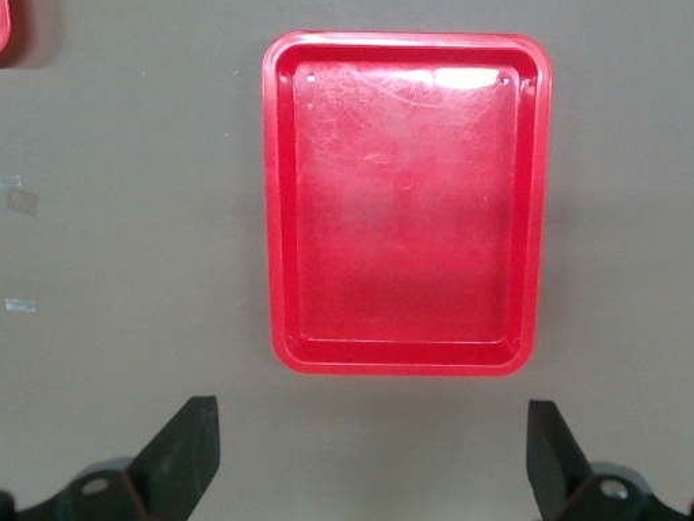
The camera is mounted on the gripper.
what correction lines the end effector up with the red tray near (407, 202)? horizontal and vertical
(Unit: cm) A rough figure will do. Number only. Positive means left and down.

[-1, -4]

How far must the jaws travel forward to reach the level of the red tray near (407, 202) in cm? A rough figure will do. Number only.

37

